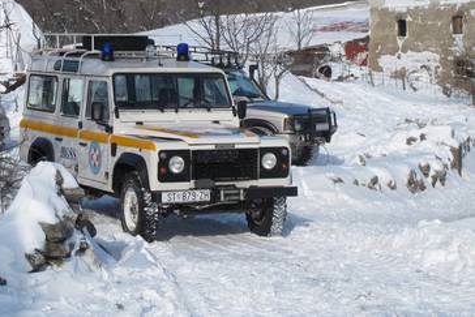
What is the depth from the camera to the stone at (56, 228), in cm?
861.7
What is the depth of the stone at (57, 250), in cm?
859.4
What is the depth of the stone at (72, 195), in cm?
965.6
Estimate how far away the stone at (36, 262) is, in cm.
840.6
